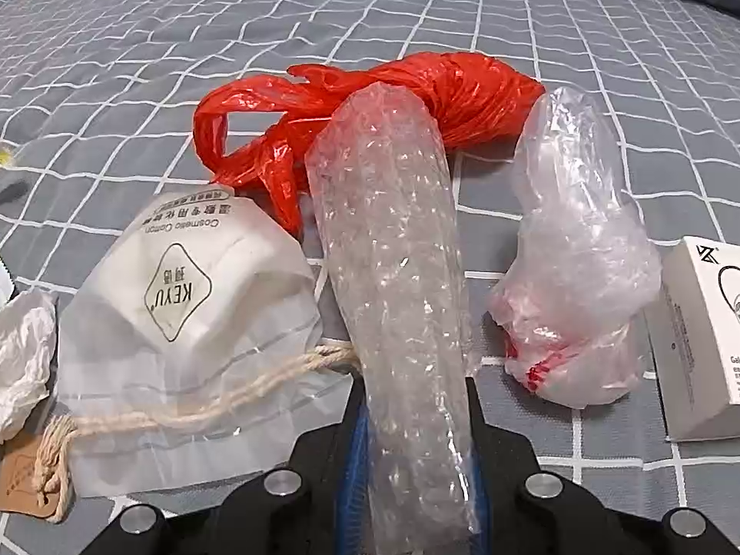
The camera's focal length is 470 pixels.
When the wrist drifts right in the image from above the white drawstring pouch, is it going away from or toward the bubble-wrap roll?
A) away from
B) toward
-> B) toward
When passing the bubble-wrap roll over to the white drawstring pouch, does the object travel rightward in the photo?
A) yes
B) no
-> B) no
